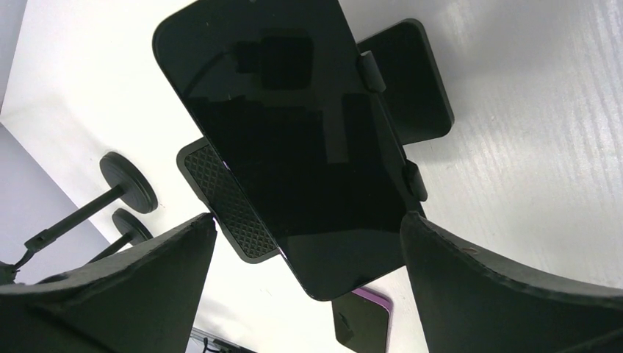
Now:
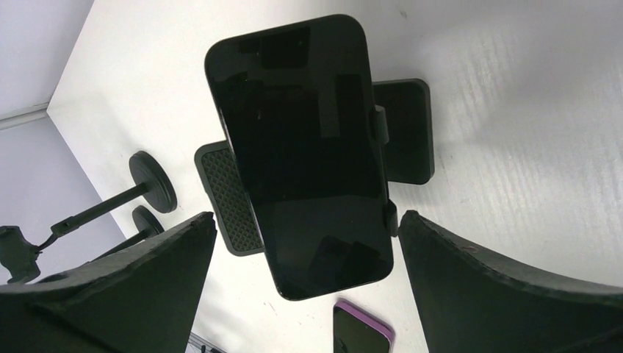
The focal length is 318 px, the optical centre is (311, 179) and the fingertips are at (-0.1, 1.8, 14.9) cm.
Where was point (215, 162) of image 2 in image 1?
[200, 163]
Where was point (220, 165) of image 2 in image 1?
[206, 165]
